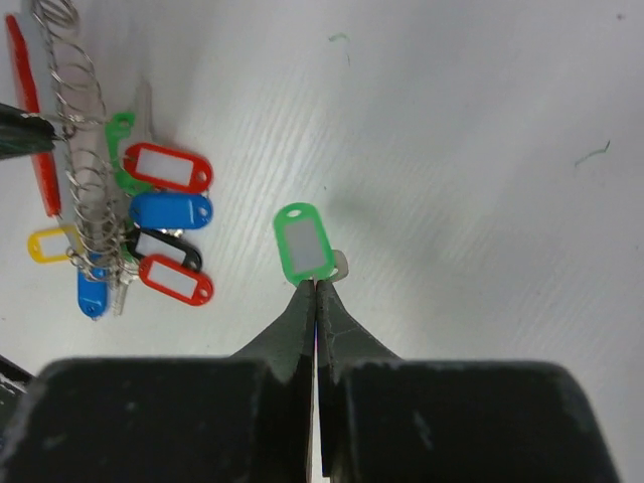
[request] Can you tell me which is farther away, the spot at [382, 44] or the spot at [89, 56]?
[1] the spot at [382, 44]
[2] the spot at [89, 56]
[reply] 2
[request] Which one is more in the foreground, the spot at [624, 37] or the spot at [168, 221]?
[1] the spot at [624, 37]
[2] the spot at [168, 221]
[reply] 1
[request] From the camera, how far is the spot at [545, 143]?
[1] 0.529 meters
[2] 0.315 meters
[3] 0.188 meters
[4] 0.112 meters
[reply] 3
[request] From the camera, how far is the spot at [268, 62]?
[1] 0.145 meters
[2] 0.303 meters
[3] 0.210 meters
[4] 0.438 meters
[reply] 3
